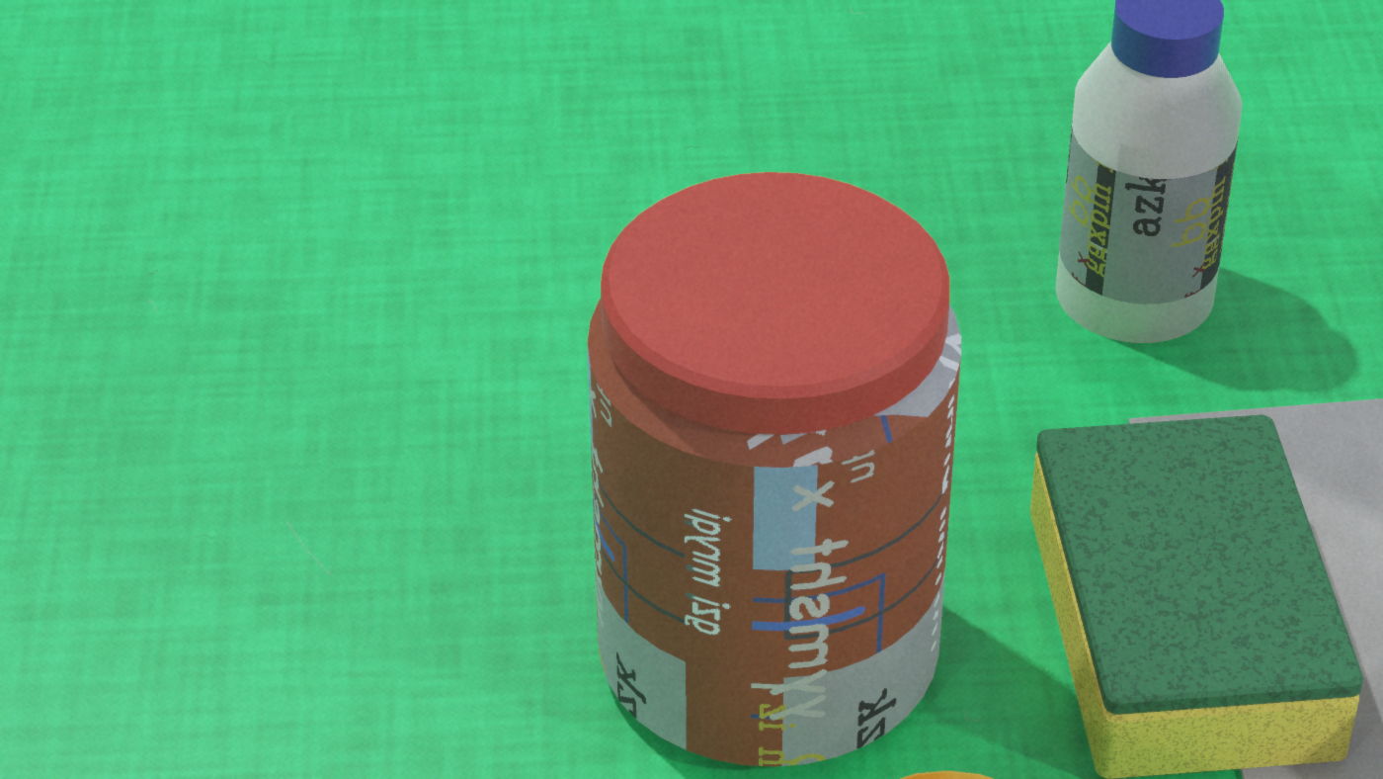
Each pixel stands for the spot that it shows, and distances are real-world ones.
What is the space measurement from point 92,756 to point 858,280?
234 millimetres

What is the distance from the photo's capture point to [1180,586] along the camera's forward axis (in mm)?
771

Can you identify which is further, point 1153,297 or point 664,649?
point 1153,297

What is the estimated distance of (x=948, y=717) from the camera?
2.566 ft

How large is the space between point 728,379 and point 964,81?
326 mm

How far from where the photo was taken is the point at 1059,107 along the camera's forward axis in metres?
0.976

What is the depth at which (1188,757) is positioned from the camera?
2.492ft

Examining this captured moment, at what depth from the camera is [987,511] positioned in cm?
83.8

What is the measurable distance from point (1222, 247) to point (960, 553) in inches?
6.20

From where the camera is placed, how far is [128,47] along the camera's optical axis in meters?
1.002

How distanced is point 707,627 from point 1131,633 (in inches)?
4.31

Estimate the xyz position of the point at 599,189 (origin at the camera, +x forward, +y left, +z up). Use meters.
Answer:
(0.945, 0.029, 0.062)

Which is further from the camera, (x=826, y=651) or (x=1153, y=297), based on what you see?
(x=1153, y=297)

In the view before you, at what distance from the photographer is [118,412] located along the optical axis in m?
0.870

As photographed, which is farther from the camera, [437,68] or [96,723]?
[437,68]

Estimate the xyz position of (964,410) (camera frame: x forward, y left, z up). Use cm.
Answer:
(86.9, -7.8, -0.6)

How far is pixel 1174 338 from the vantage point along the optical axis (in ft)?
2.926
